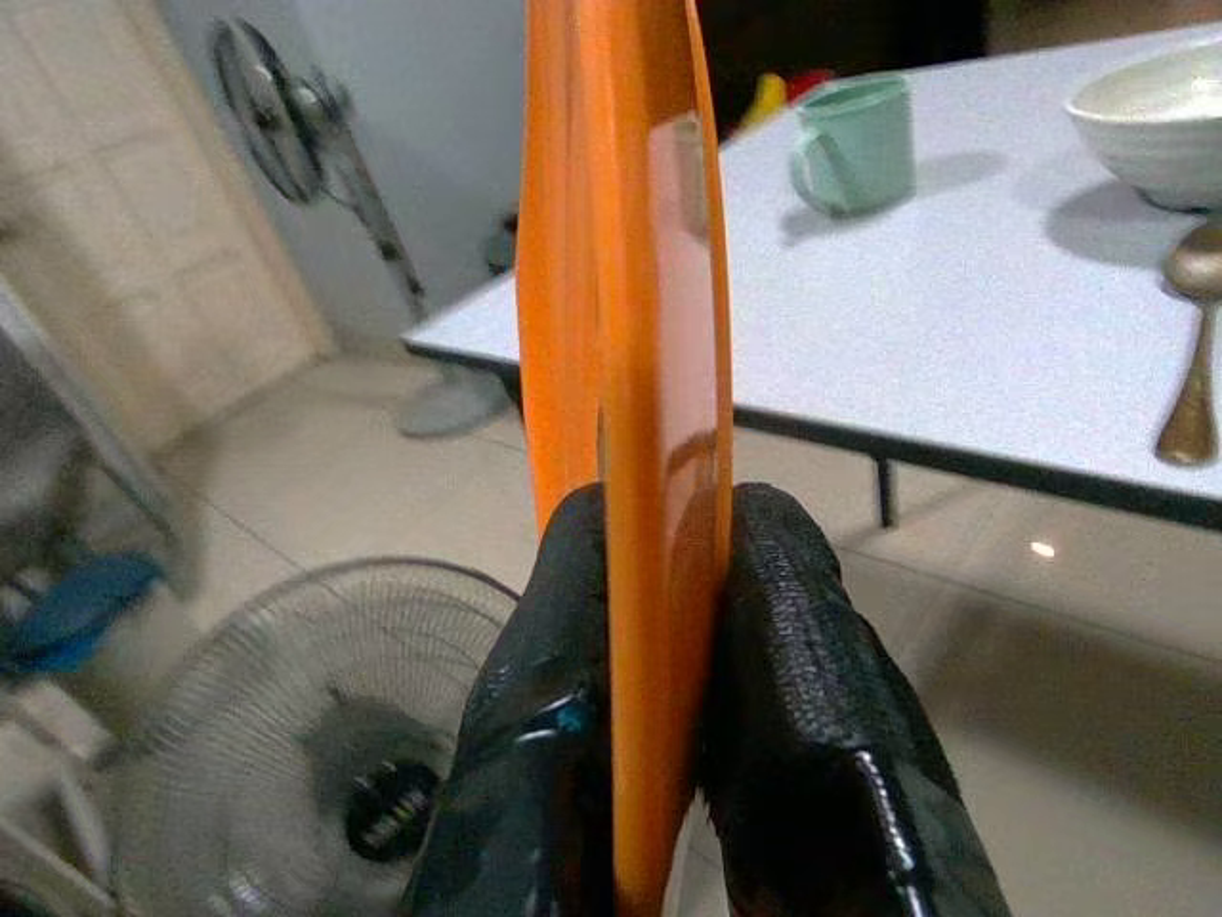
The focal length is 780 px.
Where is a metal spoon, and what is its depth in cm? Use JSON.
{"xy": [1194, 392], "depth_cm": 29.8}
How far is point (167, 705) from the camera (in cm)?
63.7
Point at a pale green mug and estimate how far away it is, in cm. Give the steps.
Position in the image: (854, 140)
Edge pixels: (791, 151), (911, 143)
Size in pixels = sqrt((911 - 791)^2 + (151 - 143)^2) = 120 px
Real size: about 8.8 cm
Depth = focal length * real size / size in pixels = 780 * 8.8 / 120 = 57.2 cm
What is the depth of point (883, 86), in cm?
55.2
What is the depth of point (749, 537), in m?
0.08
